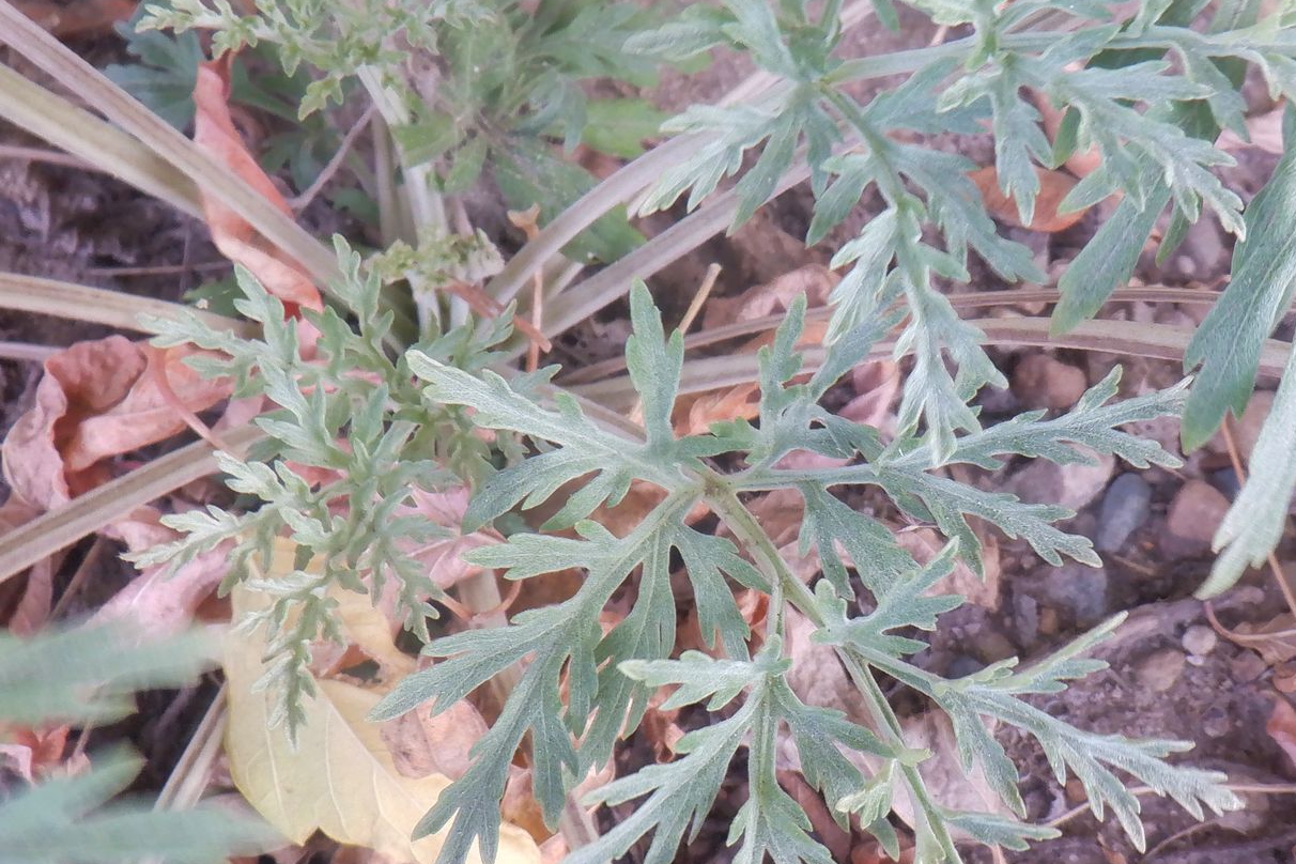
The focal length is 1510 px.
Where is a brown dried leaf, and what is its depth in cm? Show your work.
Pixel: (251, 175)
Opposite edges: (198, 67), (288, 315)
Size in pixels = √((288 - 198)² + (315 - 67)²) = 264 px
Real size ≈ 3.8 cm
Depth = focal length × real size / size in pixels = 1510 × 3.8 / 264 = 21.7 cm
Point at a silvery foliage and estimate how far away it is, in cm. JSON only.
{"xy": [766, 664], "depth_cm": 15.7}
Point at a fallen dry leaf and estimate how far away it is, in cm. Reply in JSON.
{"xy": [343, 772], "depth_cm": 20.4}
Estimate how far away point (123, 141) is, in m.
0.198
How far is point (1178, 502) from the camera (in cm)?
23.8
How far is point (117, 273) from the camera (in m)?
0.237
